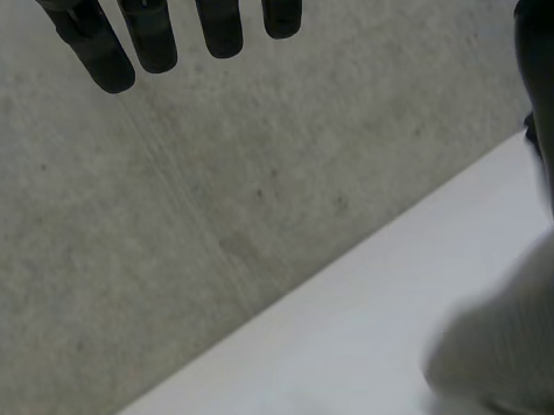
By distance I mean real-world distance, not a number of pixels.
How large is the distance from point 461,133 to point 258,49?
406 mm

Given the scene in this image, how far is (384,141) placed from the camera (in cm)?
76.8

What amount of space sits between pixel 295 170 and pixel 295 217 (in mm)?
72

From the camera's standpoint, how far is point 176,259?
0.631 metres

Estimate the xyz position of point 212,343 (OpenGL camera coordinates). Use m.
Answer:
(-0.088, -0.188, -0.638)

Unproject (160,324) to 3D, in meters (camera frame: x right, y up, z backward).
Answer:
(-0.155, -0.156, -0.616)

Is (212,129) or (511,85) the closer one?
(212,129)

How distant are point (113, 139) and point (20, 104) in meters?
0.115

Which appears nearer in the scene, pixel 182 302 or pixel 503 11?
pixel 182 302

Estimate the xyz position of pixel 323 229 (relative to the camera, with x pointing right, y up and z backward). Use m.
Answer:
(0.073, -0.034, -0.715)

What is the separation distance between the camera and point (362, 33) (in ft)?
2.512

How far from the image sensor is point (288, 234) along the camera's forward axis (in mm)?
693

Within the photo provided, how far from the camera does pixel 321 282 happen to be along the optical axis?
2.148 feet

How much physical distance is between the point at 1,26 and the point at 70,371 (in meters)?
0.435

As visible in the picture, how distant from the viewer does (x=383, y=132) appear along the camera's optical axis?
2.521ft

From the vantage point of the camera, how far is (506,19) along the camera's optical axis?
891 millimetres

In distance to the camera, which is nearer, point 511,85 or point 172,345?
point 172,345

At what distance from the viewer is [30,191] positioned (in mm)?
572

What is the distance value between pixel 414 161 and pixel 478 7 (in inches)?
13.89

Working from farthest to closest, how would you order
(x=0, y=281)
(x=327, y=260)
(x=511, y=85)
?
(x=511, y=85) → (x=327, y=260) → (x=0, y=281)

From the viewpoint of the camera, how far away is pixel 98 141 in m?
0.604

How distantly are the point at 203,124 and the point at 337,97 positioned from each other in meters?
0.228

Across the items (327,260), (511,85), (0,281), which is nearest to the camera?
(0,281)
